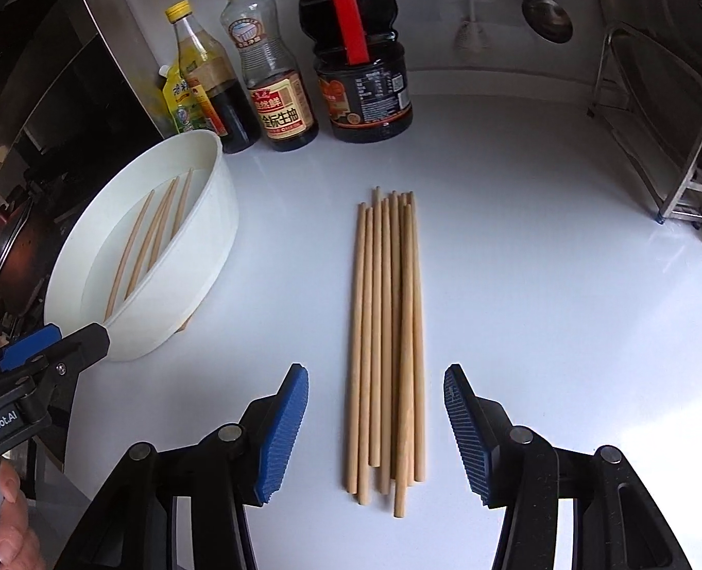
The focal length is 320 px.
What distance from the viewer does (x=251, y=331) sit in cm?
24.8

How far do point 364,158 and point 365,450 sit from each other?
287 millimetres

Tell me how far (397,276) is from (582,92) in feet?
1.354

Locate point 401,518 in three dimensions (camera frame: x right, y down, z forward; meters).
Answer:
(0.028, 0.143, 0.153)

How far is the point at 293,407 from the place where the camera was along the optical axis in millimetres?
99

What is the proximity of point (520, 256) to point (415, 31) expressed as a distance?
33.5cm

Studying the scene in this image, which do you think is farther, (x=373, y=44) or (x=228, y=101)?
(x=228, y=101)

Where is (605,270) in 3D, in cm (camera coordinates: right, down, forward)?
(21.0, -1.5, 20.0)

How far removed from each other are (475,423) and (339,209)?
0.816ft

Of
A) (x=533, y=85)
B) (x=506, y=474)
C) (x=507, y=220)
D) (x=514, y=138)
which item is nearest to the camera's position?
(x=506, y=474)

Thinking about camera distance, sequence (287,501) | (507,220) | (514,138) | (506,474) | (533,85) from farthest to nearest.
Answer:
(533,85)
(514,138)
(507,220)
(287,501)
(506,474)

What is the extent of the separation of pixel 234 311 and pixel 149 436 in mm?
144

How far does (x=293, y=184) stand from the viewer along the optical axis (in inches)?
13.17

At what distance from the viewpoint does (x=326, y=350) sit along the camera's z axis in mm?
224

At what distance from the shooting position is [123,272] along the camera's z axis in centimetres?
30.3

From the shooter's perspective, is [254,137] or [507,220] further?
[254,137]

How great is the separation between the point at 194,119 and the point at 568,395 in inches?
23.58

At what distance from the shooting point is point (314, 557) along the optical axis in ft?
0.486

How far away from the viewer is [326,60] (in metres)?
0.270

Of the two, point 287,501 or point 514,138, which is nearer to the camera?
point 287,501

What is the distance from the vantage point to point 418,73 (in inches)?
14.31

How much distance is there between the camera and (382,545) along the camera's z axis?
146mm

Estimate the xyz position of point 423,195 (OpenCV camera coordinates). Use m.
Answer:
(0.067, -0.084, 0.282)
